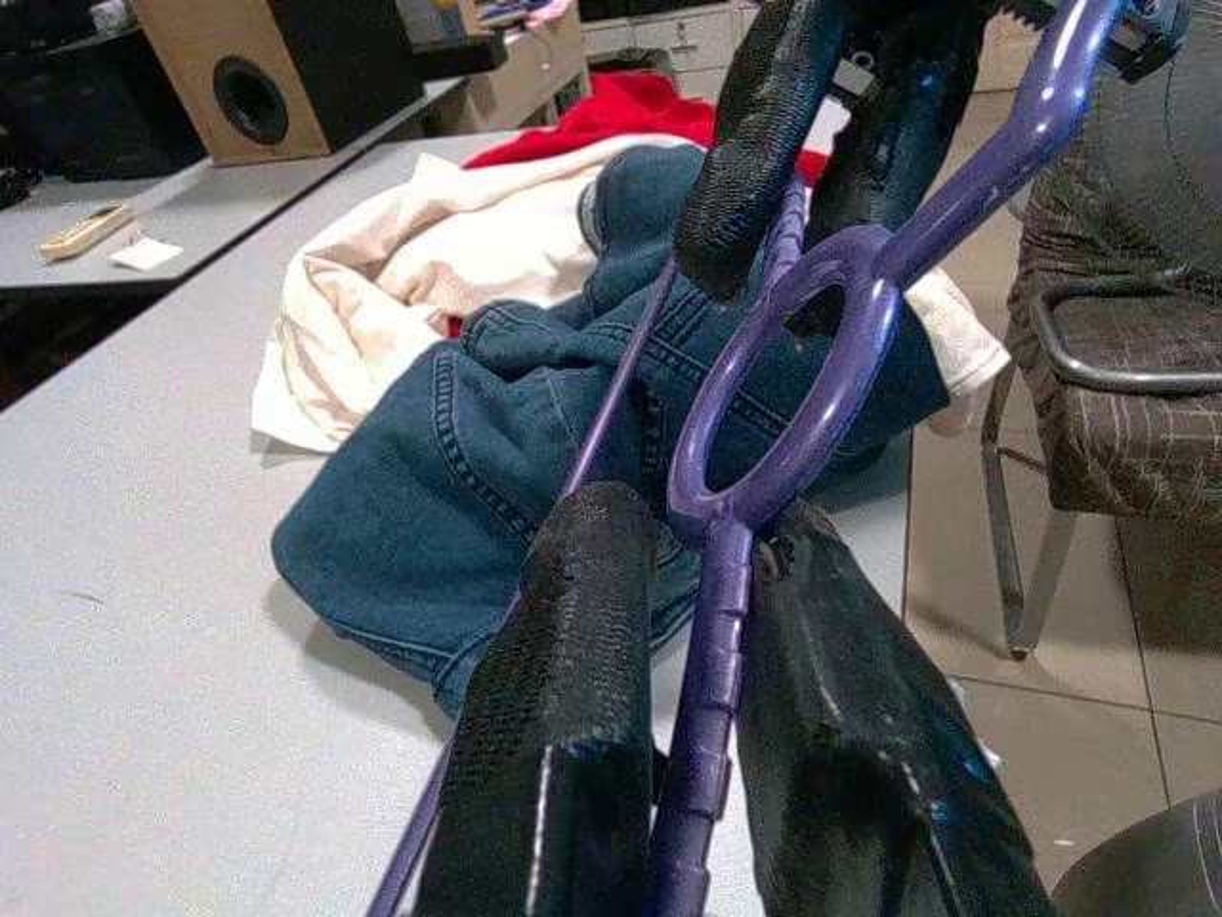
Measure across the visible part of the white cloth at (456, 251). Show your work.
Real size ~ 30.3 cm
Opposite edges: (258, 379), (639, 134)
Size in pixels = sqrt((639 - 258)**2 + (379 - 134)**2) = 453 px
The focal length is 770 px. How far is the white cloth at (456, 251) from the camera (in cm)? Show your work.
Distance = focal length * real size / size in pixels = 770 * 30.3 / 453 = 51.5 cm
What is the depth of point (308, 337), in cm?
49.5
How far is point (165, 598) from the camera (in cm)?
40.6
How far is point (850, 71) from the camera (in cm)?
15.5
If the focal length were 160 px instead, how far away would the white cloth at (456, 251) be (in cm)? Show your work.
Distance = focal length * real size / size in pixels = 160 * 30.3 / 453 = 10.7 cm
